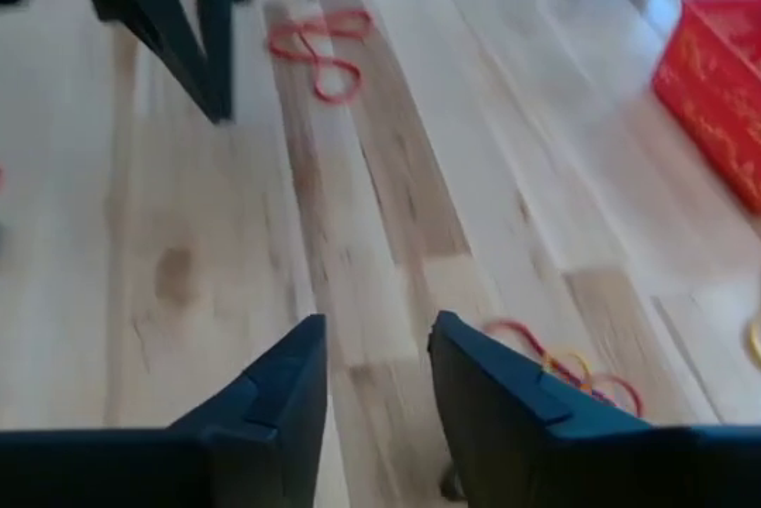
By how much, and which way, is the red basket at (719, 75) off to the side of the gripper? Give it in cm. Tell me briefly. Should be 22 centimeters right.
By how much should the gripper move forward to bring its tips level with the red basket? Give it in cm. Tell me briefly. Close to 20 centimeters.
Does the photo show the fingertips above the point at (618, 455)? Yes.
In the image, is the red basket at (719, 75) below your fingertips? No.
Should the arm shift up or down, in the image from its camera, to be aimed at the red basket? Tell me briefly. Up.
